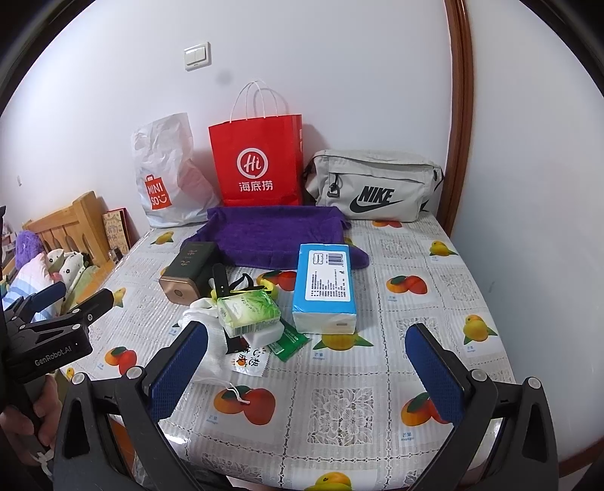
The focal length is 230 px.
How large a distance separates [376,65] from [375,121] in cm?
18.3

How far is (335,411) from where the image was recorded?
0.789 feet

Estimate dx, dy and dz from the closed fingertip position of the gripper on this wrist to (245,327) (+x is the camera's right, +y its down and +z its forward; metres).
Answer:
(-0.078, 0.052, 0.148)

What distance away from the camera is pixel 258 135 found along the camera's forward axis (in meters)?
0.516

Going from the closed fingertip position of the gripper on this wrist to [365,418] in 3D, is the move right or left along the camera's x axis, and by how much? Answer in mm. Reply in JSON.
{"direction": "right", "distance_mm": 71}

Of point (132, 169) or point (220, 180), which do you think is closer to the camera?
point (220, 180)

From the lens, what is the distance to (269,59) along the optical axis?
18.98 inches

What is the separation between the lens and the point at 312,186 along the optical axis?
617 mm

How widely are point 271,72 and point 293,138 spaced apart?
250 millimetres

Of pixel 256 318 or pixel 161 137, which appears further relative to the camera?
pixel 161 137

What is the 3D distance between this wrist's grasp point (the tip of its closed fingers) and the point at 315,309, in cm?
18.4

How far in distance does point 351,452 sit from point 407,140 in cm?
76.4

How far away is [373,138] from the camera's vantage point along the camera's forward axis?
2.025 ft

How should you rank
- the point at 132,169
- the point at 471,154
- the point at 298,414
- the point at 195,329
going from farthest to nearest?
the point at 132,169, the point at 471,154, the point at 298,414, the point at 195,329

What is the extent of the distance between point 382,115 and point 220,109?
1.606 ft

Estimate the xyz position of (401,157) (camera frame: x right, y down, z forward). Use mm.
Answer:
(262, -276, 565)

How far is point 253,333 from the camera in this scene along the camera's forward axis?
29.3cm

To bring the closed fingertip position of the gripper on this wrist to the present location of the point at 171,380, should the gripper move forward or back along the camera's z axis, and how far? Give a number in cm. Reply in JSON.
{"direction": "back", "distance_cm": 6.1}

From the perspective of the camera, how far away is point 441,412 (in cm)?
6.3

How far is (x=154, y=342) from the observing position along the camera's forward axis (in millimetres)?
317

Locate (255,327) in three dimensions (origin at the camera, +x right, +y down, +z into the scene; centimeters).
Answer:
(-6.7, 9.1, 28.8)

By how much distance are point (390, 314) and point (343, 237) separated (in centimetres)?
20.5

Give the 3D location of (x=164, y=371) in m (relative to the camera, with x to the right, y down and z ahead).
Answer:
(-0.052, 0.042, 0.065)

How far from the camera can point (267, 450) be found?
20.0 centimetres

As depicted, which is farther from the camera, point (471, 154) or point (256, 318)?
point (471, 154)

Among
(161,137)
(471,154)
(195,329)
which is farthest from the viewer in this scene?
(471,154)

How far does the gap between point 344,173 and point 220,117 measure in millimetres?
423
